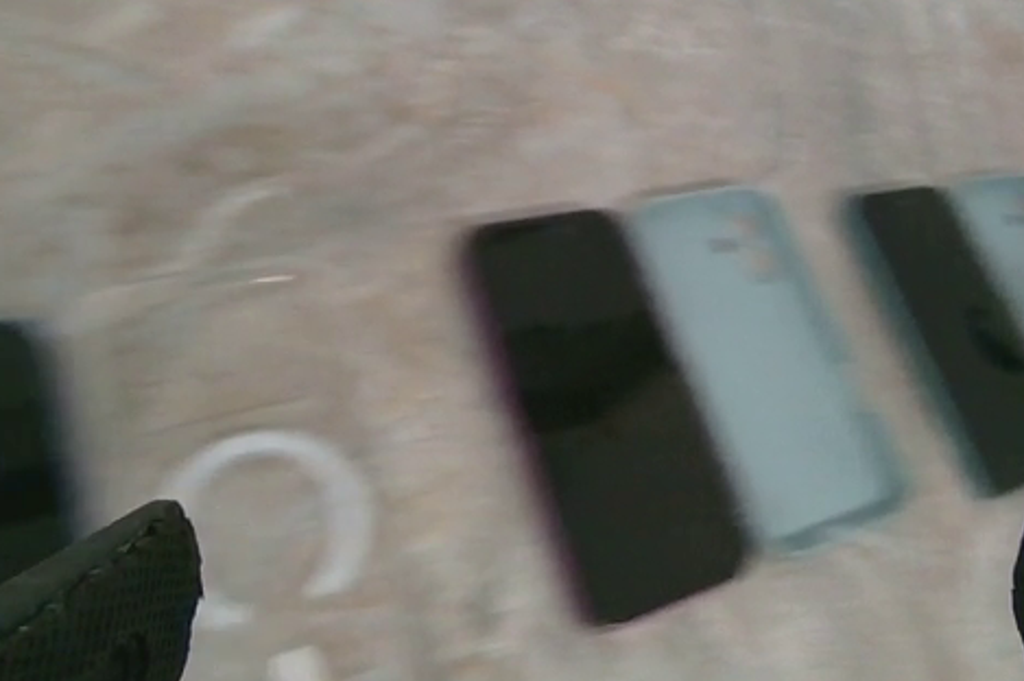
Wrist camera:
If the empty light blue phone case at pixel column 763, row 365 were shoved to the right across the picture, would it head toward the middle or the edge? the edge
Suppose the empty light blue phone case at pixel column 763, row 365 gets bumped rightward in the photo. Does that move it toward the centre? no
